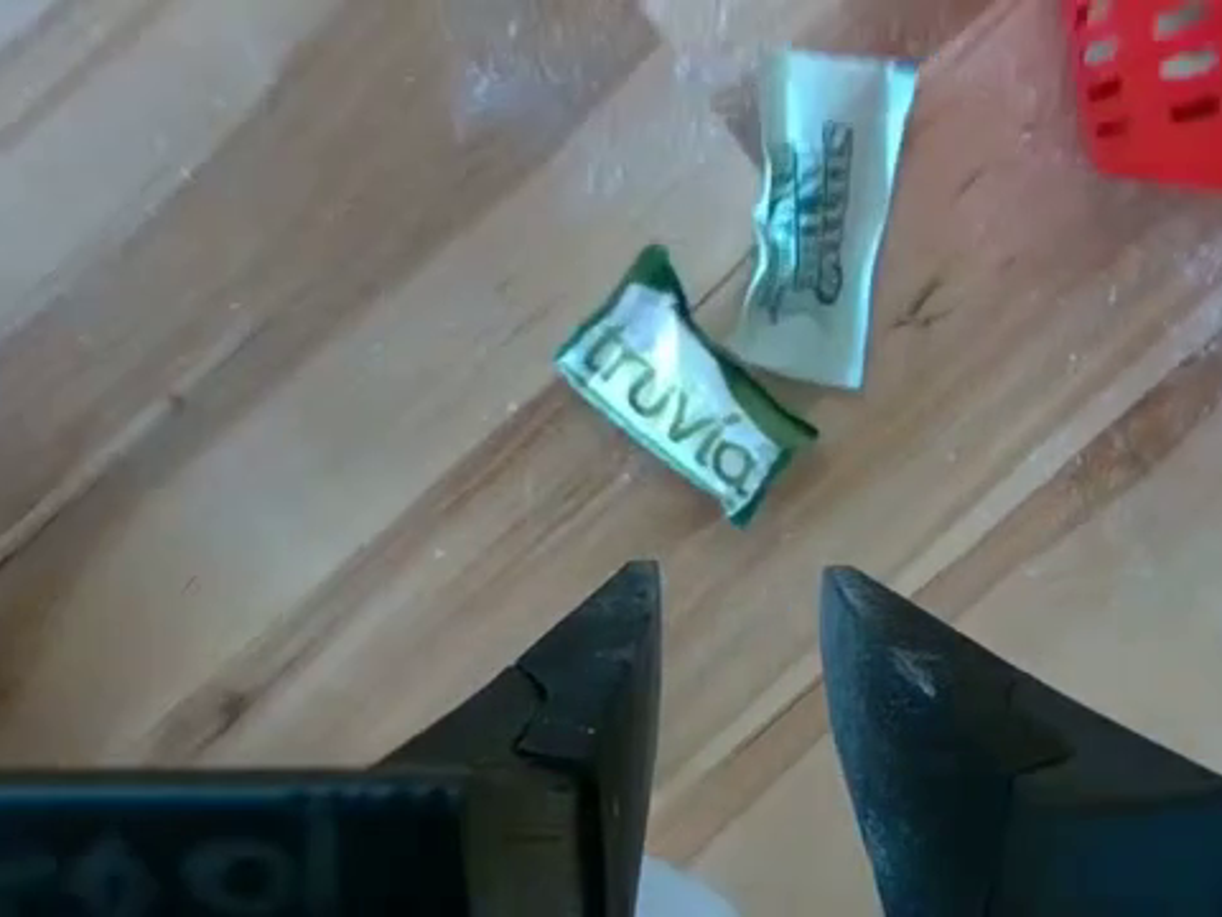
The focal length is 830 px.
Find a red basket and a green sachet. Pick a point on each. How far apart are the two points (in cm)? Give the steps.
Red basket: at (1197, 123), depth: about 13.0 cm
Green sachet: at (637, 360), depth: about 15.6 cm
Difference in the image plane: about 9.7 cm
Depth difference = 15.6 - 13.0 = 2.6 cm
Total distance = sqrt(difference in the image plane^2 + depth difference^2) = sqrt(9.7^2 + 2.6^2) = 10.0 cm
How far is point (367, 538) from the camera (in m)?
0.16
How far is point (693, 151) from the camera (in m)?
0.16
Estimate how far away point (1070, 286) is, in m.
0.17
